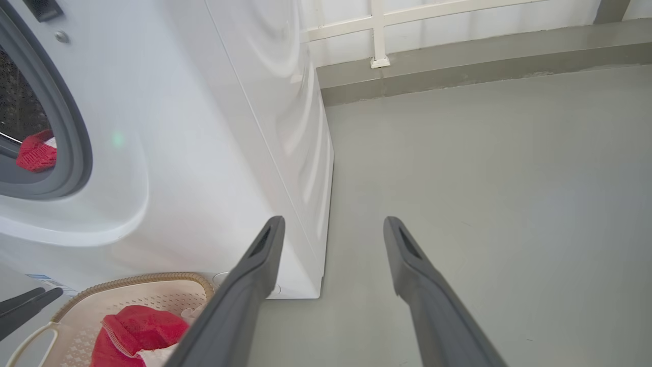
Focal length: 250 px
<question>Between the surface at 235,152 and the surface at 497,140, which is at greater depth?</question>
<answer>The surface at 497,140.</answer>
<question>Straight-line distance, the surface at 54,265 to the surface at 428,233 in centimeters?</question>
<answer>67.4 cm.</answer>
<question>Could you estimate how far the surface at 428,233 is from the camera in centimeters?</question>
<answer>48.5 cm.</answer>
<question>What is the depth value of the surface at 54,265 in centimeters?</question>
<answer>40.7 cm.</answer>
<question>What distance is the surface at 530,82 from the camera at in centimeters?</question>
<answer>77.2 cm.</answer>
